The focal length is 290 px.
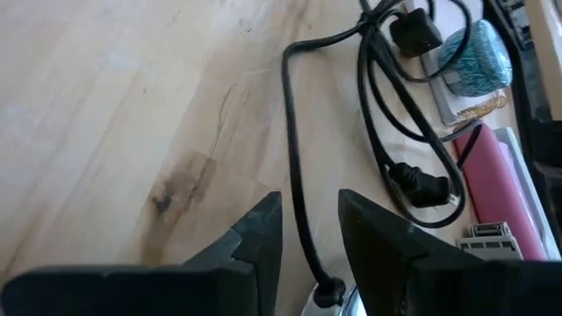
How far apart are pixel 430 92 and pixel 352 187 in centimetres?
14.8

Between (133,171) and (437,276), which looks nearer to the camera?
(437,276)

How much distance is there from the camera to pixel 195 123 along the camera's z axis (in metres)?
0.102

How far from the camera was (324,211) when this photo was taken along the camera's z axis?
13.3 cm

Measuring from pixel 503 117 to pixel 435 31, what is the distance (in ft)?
0.817

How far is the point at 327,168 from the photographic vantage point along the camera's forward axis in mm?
142

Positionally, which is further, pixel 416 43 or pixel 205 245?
pixel 416 43

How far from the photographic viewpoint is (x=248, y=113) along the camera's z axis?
0.118m

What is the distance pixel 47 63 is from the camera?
7.7 cm

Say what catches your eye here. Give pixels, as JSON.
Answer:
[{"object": "black cord", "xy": [297, 200]}]

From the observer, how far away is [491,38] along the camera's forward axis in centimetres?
22.4

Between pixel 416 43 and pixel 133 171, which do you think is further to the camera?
pixel 416 43

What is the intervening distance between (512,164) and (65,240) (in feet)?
1.049

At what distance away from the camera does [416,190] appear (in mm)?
172

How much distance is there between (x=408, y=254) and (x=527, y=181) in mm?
270

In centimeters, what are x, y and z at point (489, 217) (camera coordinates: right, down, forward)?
(17.8, 5.0, 24.3)

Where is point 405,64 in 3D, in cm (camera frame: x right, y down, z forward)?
(9.9, -7.5, 22.8)

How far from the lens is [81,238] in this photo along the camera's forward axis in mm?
73
